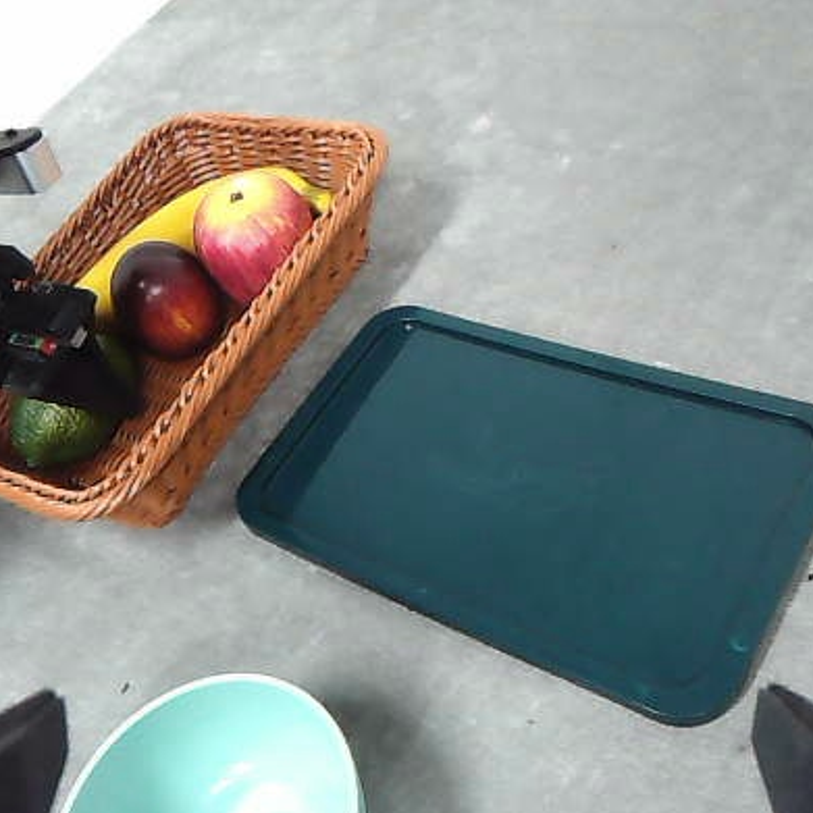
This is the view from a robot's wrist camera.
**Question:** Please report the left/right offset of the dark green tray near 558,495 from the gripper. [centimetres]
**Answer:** right 6.9

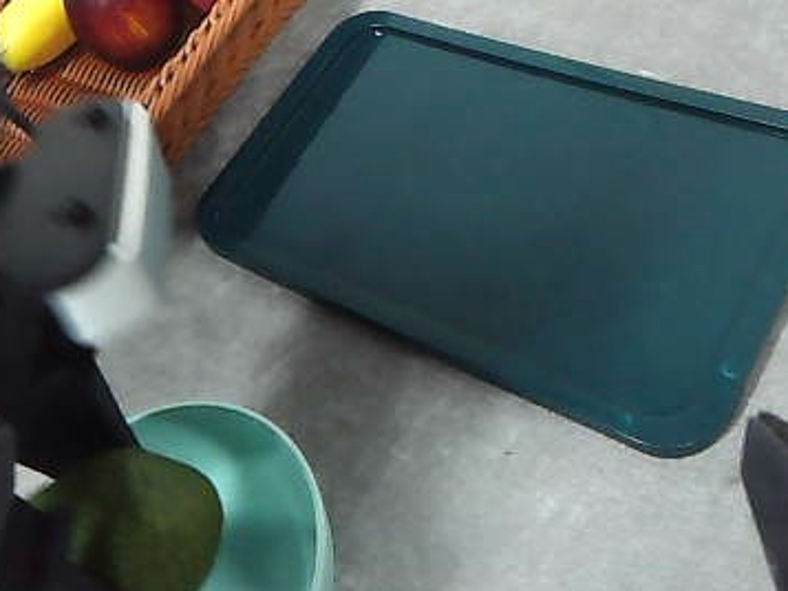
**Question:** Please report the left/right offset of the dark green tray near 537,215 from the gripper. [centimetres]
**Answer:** right 7.0

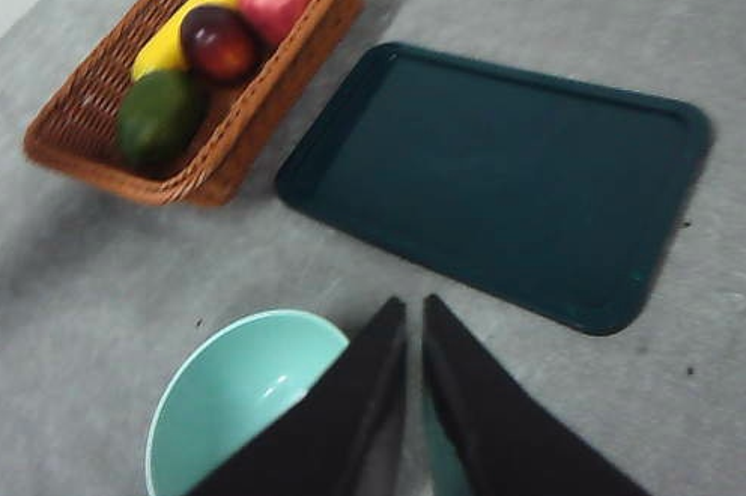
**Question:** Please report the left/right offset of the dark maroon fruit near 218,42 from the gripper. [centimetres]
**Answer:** left 14.8

